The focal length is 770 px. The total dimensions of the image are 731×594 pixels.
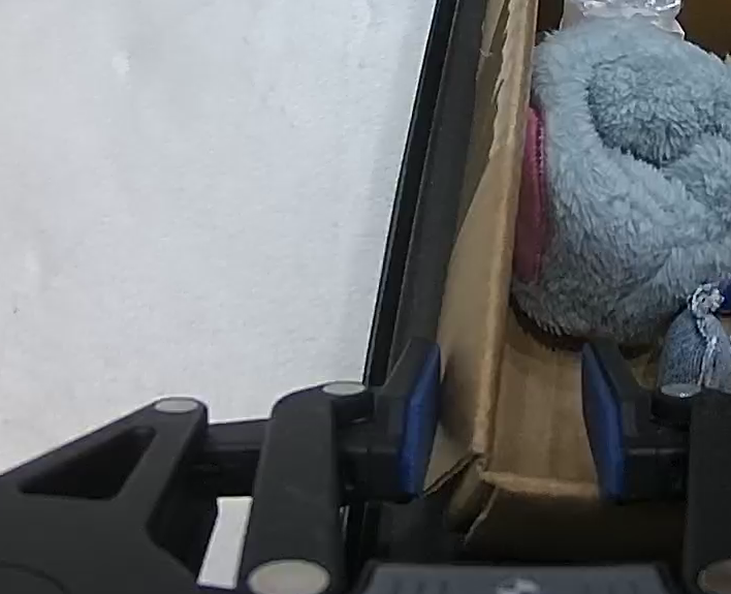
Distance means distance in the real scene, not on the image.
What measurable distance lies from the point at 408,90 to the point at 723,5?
124 mm

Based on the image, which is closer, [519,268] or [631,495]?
[631,495]

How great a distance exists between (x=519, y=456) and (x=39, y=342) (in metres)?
0.158

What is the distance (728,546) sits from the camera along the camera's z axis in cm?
6.3

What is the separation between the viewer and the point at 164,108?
0.926 ft

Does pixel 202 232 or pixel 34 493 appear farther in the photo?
pixel 202 232

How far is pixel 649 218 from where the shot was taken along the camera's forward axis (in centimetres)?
17.9

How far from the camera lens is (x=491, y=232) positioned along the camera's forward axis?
5.65 inches

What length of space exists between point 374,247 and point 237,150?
0.064 m

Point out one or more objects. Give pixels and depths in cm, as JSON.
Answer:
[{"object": "denim toy", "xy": [695, 347], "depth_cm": 17.6}, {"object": "white table", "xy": [60, 53], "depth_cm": 29.7}]

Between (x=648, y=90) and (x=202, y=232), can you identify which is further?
(x=202, y=232)

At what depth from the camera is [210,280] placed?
0.822ft

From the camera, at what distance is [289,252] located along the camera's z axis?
0.254 metres

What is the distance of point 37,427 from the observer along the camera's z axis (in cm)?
23.0

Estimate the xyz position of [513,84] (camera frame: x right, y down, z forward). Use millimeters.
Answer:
(31, -45, 158)

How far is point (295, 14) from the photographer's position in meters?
0.301

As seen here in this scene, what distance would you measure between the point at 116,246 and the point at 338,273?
7.9 cm

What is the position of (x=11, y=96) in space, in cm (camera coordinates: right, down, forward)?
(-15.0, -7.6, 28.8)
